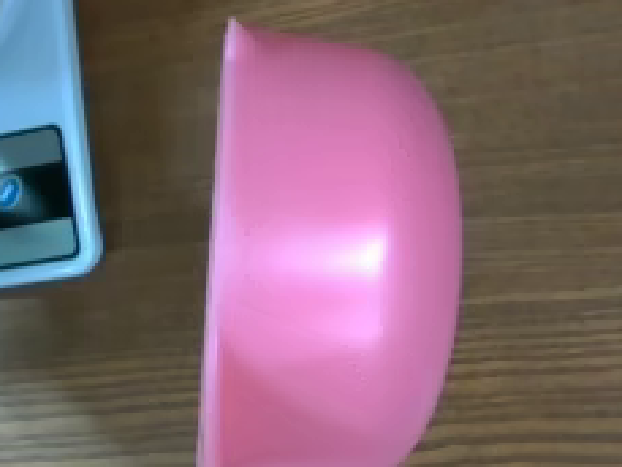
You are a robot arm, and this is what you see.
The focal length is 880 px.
Relative to the camera, the pink scoop @ (335, 272) sits at a depth of 9.5 centimetres.
The estimated depth of the point at (305, 424) from the camera is 9.8 centimetres.
Comparing the point at (297, 462) and the point at (58, 275), the smaller distance from the camera belongs to the point at (297, 462).
The camera sees the point at (1, 251) at a depth of 36.1 centimetres.
A straight line from the pink scoop @ (335, 272) to the point at (1, 251) would be 29.7 centimetres long.
